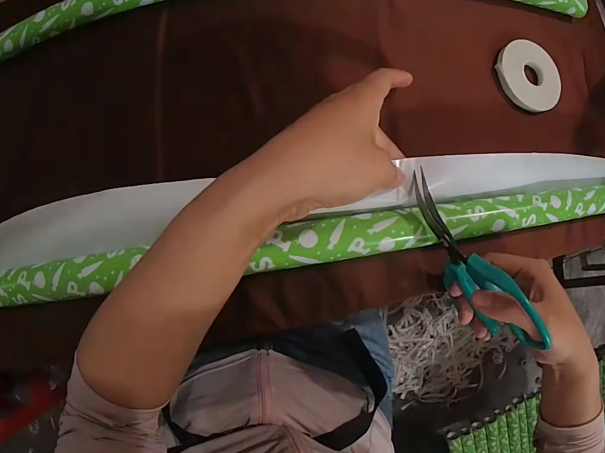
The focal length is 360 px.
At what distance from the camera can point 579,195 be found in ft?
0.847

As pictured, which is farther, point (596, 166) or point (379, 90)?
point (596, 166)

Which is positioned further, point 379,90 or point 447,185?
point 447,185

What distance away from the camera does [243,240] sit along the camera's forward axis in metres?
0.185

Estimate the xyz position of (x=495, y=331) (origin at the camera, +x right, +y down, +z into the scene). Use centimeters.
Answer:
(15.3, 8.7, 25.1)

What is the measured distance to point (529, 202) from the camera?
254 mm

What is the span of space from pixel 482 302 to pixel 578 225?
188mm

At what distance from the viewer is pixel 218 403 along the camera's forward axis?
1.049 feet

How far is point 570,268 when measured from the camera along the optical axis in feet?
3.770

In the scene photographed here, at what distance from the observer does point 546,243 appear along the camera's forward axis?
0.950ft

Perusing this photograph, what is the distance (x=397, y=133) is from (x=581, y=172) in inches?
7.26

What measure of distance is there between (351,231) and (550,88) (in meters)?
0.253

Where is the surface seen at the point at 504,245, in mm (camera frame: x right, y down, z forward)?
(179, 17, 286)

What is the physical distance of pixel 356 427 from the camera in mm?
337

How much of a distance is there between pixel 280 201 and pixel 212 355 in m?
0.316

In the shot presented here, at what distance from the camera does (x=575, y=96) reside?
282 mm

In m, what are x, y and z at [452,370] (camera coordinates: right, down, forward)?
(0.488, 0.494, 1.071)

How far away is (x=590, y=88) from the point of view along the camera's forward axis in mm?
285

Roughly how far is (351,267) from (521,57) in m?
0.254

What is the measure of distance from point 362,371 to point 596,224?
0.326 m

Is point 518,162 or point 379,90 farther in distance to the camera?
point 518,162
